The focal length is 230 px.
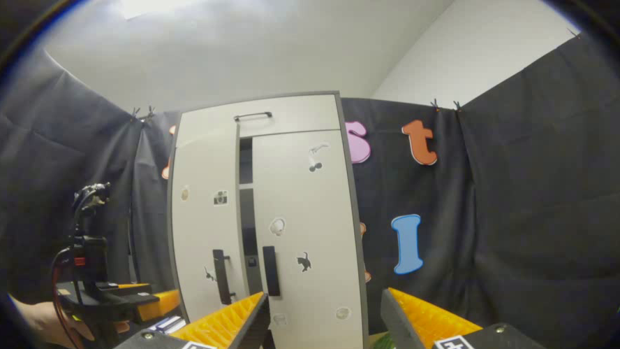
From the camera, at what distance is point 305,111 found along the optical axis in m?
0.759

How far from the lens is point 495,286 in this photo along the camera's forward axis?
0.726 meters

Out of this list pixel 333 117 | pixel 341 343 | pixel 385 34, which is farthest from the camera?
pixel 385 34

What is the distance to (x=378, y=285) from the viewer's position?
905mm

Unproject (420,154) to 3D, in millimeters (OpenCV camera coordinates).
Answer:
(595, -135, 1114)

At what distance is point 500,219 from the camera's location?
823mm

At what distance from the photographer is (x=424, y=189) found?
3.483ft

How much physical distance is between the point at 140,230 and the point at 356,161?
3.709ft

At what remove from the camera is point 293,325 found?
47.2 cm

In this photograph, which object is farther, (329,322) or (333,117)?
(333,117)

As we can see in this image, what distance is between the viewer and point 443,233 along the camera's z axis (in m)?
0.979

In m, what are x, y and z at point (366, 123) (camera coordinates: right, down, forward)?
(0.302, -0.318, 1.163)

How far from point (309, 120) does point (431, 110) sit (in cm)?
93.5

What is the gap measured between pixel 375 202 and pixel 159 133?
118.5cm

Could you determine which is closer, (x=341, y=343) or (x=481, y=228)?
(x=341, y=343)

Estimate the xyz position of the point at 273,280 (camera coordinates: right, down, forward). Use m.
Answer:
(-0.094, 0.293, 0.491)

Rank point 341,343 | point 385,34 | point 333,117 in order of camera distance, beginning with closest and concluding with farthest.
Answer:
1. point 341,343
2. point 333,117
3. point 385,34

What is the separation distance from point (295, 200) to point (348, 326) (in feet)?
1.433

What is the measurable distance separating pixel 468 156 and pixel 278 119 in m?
1.111

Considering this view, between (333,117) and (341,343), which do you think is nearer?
(341,343)

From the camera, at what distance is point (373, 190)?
1.040 metres

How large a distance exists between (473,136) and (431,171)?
401mm

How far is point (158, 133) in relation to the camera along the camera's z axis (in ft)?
3.273
